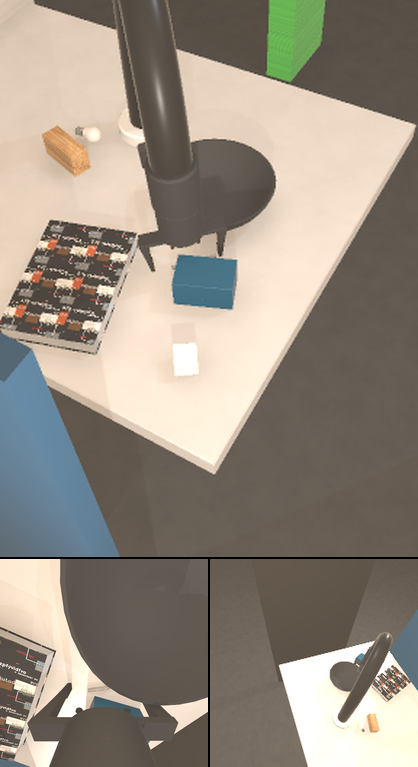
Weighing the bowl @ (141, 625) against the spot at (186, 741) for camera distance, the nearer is the bowl @ (141, 625).
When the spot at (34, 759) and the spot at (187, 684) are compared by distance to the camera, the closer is the spot at (187, 684).
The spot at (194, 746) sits 364 millimeters from the camera.
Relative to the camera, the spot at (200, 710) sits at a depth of 164 millimeters.
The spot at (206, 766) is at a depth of 316 millimeters.
